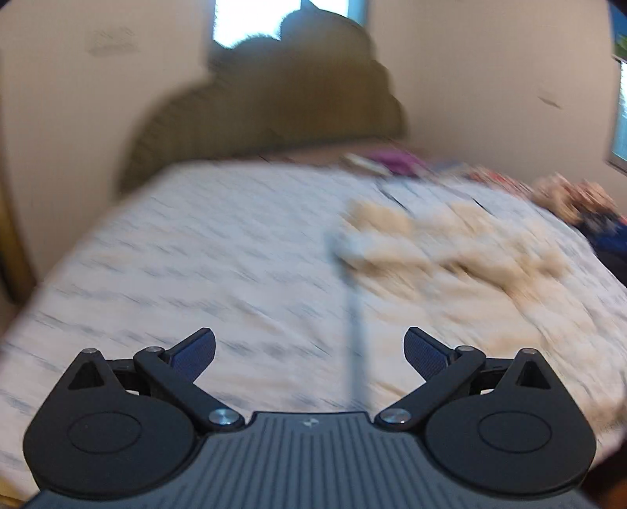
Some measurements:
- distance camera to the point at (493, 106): 1.715 metres
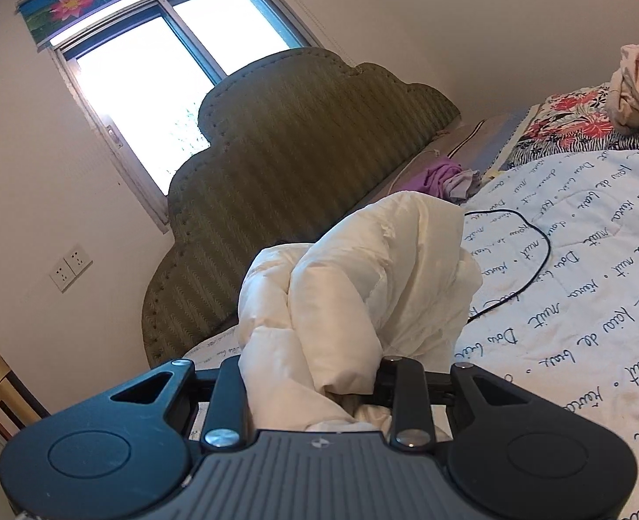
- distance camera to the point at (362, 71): 1.471 metres
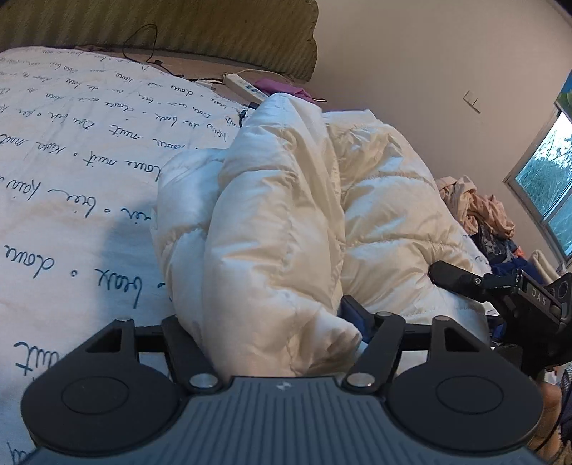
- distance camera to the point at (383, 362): 0.068 metres
